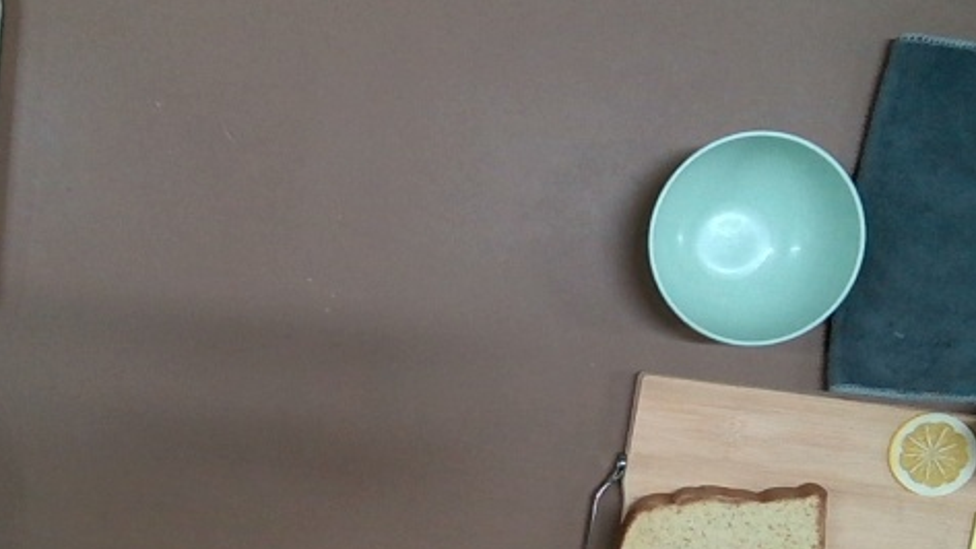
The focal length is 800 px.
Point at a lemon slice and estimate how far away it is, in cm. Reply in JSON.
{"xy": [933, 448], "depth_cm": 54.4}
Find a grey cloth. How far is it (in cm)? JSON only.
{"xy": [960, 141], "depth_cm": 52.7}
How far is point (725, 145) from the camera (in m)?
0.504
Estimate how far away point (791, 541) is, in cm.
54.3
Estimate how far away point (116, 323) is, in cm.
58.4
